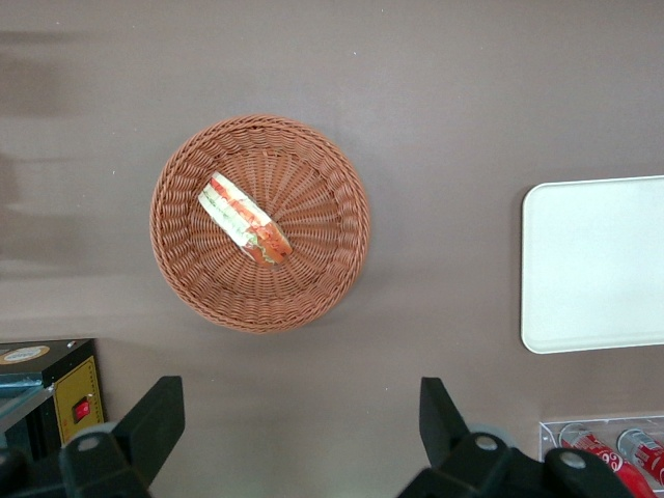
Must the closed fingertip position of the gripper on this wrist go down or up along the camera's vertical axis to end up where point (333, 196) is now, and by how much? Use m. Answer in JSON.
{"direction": "up", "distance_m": 0.135}

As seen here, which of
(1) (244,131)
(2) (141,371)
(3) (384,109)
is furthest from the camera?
(2) (141,371)

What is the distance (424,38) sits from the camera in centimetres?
55.8

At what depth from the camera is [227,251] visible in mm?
584

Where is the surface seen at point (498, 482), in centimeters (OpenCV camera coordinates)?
(3.8, 5.3, 9.2)

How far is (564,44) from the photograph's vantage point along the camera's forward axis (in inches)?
22.21

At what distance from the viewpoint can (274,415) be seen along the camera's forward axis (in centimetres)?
64.3

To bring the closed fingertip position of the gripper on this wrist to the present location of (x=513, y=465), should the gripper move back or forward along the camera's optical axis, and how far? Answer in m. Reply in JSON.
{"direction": "back", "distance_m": 0.064}

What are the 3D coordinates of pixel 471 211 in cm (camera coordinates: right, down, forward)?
(20.4, -6.5, 59.9)

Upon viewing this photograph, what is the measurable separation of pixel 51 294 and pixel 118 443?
61.0cm

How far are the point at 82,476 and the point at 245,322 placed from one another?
474mm

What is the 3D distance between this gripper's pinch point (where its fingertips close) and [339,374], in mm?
491

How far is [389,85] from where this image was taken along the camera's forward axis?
1.858 ft

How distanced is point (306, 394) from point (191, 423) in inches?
7.51

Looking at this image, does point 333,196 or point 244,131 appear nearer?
point 244,131

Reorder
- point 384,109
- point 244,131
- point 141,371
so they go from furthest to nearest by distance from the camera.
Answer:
point 141,371 → point 384,109 → point 244,131

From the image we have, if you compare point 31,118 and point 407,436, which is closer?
point 31,118

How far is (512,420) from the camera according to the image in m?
0.656

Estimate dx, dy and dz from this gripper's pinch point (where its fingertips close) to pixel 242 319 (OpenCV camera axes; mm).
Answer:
(-117, 38, 400)

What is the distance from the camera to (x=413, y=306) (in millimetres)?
620

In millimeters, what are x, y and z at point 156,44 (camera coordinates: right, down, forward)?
(-245, -289, 549)

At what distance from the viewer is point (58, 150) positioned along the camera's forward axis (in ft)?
1.862

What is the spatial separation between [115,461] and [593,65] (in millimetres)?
710

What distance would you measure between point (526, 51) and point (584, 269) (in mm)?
335

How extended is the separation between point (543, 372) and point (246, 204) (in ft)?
1.746

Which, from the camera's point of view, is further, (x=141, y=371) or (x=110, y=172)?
(x=141, y=371)

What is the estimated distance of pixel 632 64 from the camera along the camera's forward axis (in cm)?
57.2
